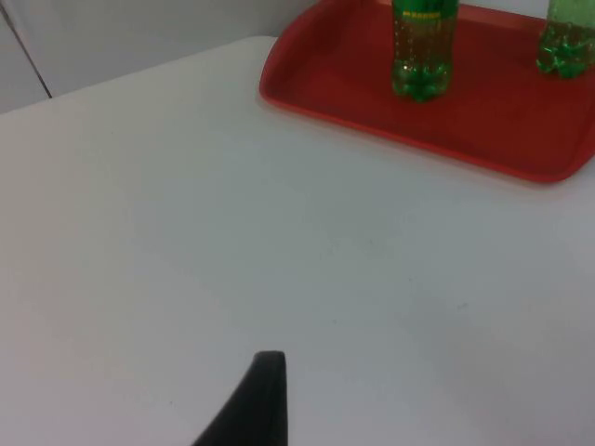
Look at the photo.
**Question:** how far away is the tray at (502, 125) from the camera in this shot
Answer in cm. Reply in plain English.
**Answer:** 58.2 centimeters or so.

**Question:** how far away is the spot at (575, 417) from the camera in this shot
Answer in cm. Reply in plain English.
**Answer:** 39.0 centimeters or so.

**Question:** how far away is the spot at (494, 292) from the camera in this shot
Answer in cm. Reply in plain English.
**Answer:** 46.0 centimeters or so.

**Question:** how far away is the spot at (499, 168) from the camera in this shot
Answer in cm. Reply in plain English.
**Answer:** 53.8 centimeters or so.

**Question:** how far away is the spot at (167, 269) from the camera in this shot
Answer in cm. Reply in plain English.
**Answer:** 51.2 centimeters or so.

